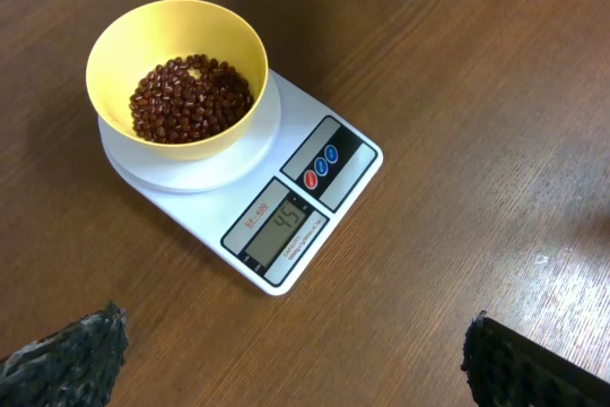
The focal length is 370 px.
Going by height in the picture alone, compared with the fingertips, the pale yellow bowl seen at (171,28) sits higher.
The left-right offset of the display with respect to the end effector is 1.2 cm left.
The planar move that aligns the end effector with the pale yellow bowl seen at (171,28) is 9.9 cm left and 7.0 cm up.
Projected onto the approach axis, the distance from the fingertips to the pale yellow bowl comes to 23.8 cm.
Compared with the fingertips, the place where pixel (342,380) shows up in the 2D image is lower.
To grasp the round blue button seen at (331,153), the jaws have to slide right.
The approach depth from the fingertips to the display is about 17.7 cm.
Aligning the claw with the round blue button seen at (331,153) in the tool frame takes 2.6 cm right and 2.4 cm down.
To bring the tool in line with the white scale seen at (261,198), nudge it left.
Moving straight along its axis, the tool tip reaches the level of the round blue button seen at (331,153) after 22.2 cm.
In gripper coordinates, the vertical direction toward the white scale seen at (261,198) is down.
